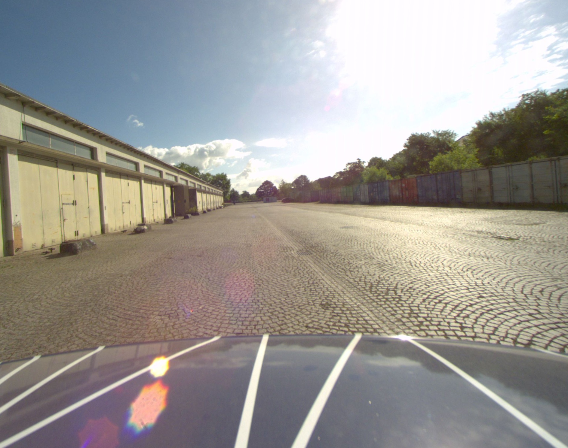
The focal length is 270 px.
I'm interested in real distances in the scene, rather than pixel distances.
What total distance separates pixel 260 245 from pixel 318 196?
55974 millimetres

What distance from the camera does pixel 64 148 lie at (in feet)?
37.7

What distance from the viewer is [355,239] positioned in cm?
1056

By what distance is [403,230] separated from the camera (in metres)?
12.4

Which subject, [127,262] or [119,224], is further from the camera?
[119,224]

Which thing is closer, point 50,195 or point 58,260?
point 58,260

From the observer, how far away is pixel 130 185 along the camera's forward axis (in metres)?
18.3

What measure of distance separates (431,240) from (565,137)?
1319 inches

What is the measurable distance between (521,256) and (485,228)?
516cm

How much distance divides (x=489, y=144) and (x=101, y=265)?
49.6 m

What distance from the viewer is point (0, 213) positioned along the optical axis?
8.38m

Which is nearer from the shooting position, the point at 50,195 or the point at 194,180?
the point at 50,195

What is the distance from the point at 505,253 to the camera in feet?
23.9

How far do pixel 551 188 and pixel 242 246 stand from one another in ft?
54.8

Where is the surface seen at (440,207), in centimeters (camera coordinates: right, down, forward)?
(1225, -145, 2250)

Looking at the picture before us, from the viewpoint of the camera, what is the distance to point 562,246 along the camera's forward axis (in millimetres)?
7895

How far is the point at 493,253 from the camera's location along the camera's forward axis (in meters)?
7.39

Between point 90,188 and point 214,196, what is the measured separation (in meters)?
54.6

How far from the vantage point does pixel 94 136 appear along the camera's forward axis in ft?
43.7

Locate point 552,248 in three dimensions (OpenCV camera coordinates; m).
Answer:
(7.01, 0.59, 7.79)

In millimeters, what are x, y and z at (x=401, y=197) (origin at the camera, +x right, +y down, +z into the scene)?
(11971, -2857, 29055)

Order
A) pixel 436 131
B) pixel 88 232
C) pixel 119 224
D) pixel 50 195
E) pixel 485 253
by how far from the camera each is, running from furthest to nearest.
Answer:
pixel 436 131, pixel 119 224, pixel 88 232, pixel 50 195, pixel 485 253

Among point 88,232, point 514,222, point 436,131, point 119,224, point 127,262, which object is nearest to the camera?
point 127,262
